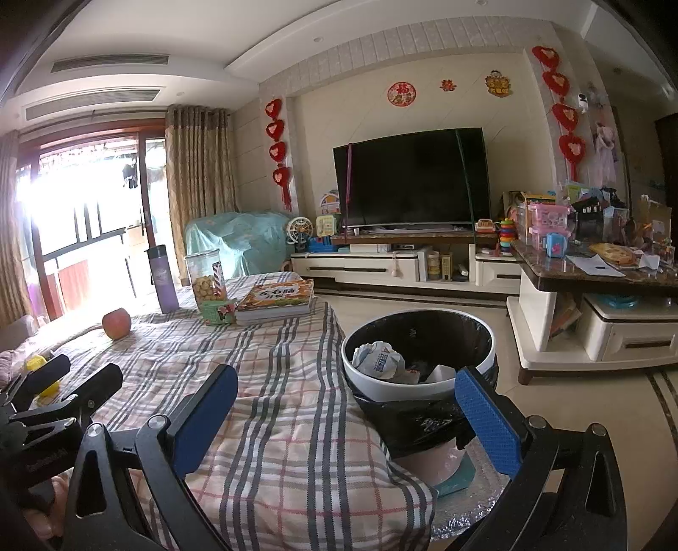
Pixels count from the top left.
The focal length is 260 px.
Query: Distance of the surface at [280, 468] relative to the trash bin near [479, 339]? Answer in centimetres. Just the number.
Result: 29.5
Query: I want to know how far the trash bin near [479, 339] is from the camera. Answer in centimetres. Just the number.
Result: 32.6
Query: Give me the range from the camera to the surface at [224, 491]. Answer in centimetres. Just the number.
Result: 15.7
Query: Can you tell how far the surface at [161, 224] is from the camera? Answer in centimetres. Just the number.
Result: 225.4
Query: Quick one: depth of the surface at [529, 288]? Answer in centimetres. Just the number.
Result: 100.5
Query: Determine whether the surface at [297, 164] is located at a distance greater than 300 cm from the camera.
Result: No
